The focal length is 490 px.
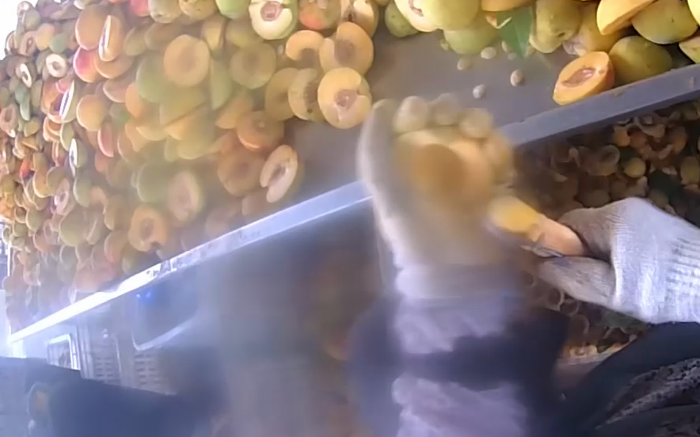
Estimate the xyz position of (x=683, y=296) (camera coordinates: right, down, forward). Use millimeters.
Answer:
(183, 46, 223)

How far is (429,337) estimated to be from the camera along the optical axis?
0.293m

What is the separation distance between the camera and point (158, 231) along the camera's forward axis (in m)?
0.619

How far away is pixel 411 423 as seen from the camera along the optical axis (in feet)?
0.974

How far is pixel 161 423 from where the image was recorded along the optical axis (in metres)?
1.475

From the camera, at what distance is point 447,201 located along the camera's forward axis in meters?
0.298

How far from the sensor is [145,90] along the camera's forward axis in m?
0.560

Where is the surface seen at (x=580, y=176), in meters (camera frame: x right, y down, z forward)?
(0.296, -0.055, 0.580)

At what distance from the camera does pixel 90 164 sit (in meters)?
0.712

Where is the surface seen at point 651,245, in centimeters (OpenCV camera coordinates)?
(17.1, 1.6, 24.0)

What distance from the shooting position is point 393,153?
0.993 ft

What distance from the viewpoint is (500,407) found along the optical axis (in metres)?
0.280

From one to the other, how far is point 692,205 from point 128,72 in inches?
31.18
